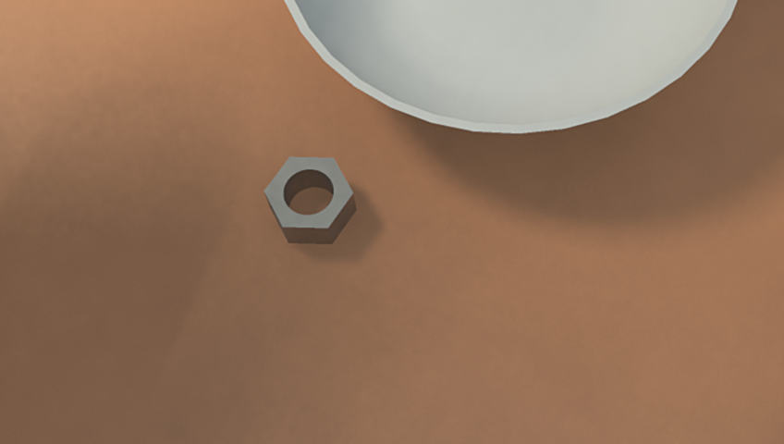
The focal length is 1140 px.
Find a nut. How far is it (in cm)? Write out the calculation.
Pixel: (304, 178)
Edges: (290, 157), (332, 242)
Apparent size = sqrt((332 - 290)**2 + (242 - 157)**2) = 95 px
Physical size ~ 3.2 cm
Depth = focal length * physical size / apparent size = 1140 * 3.2 / 95 = 38.4 cm
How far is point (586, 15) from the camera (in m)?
0.408
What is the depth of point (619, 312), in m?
0.365
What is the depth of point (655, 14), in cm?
39.7
